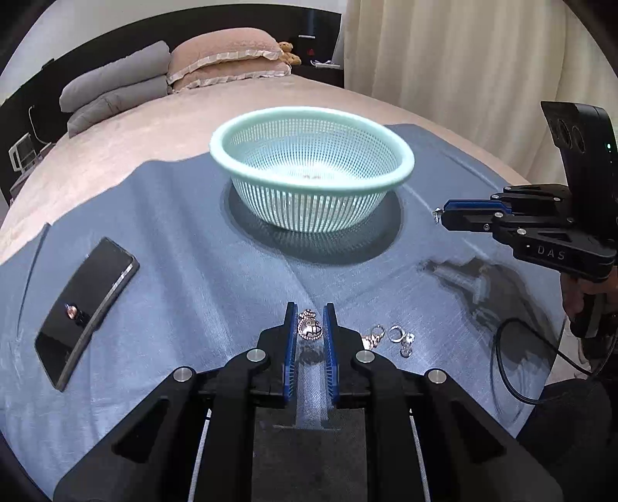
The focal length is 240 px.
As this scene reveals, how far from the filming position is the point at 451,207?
0.542ft

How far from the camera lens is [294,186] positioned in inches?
6.18

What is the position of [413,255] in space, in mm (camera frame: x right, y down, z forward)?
(106, 4, 220)

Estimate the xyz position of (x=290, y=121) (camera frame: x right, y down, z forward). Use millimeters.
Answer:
(-22, -172, 283)

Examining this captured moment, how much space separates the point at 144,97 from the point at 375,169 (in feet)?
3.831

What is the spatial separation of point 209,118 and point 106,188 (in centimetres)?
31.1

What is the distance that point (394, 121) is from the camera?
544 mm

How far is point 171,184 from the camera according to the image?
248 millimetres

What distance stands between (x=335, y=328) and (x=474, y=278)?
0.191 m

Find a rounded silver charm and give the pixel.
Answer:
[309,328]

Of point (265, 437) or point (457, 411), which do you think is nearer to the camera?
point (457, 411)

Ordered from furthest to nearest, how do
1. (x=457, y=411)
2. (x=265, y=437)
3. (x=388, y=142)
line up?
(x=388, y=142), (x=265, y=437), (x=457, y=411)

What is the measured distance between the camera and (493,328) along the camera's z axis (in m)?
0.163

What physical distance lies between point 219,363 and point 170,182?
22.2 centimetres

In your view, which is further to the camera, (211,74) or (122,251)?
(211,74)

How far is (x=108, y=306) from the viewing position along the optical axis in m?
0.147

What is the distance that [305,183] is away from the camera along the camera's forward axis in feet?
0.513

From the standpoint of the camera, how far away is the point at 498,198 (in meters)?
0.151
